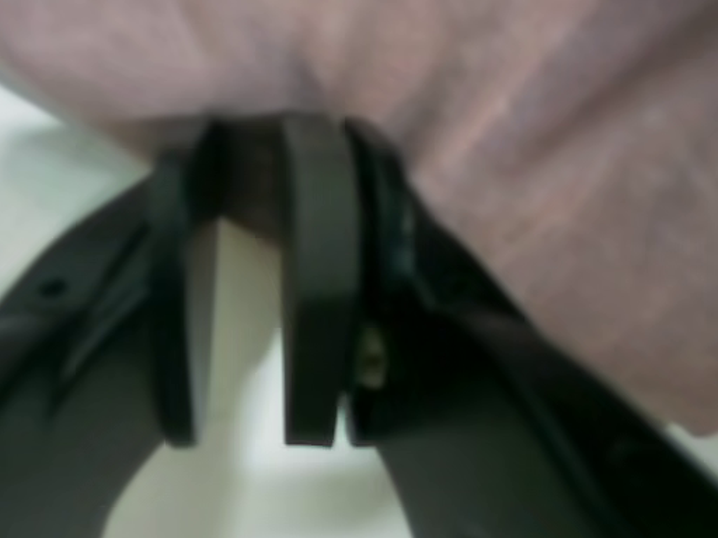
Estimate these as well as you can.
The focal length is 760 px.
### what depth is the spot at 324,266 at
approx. 8.8cm

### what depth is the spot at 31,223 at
approx. 10.8cm

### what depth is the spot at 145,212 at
approx. 9.2cm

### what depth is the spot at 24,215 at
approx. 10.7cm

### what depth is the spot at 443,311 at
approx. 8.2cm

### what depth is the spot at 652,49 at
approx. 13.1cm

